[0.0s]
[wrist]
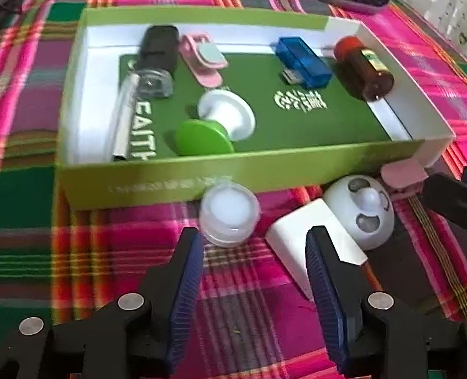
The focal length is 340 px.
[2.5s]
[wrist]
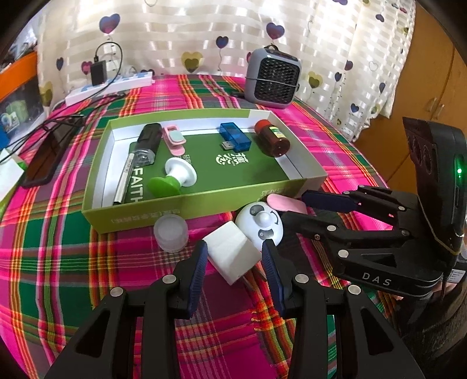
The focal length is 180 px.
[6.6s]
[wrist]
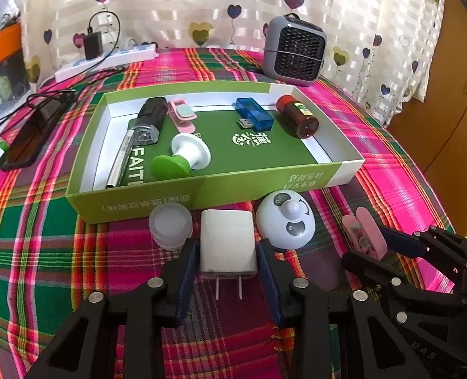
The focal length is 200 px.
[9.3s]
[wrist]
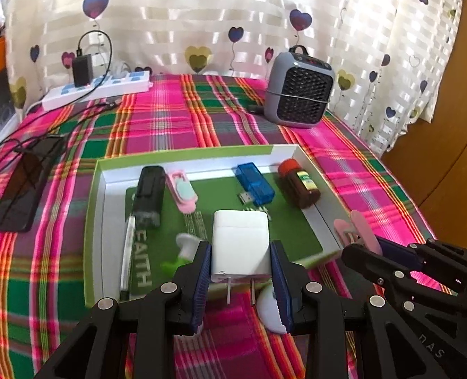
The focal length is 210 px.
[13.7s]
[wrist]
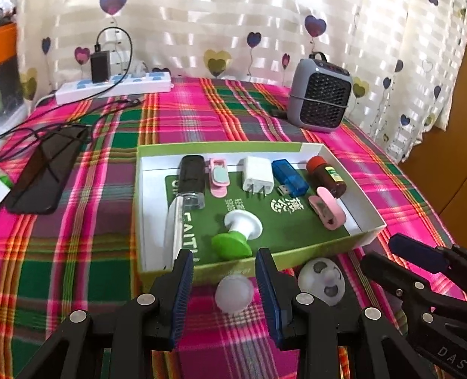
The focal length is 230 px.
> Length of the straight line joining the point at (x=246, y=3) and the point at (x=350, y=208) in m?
0.491 metres
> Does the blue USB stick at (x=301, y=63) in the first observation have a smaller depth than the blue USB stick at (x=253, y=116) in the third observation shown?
No
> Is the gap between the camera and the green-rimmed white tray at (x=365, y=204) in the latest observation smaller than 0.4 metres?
Yes
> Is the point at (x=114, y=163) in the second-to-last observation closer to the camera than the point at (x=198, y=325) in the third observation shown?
No
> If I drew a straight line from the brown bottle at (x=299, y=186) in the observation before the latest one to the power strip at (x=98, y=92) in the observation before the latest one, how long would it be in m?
0.409 metres
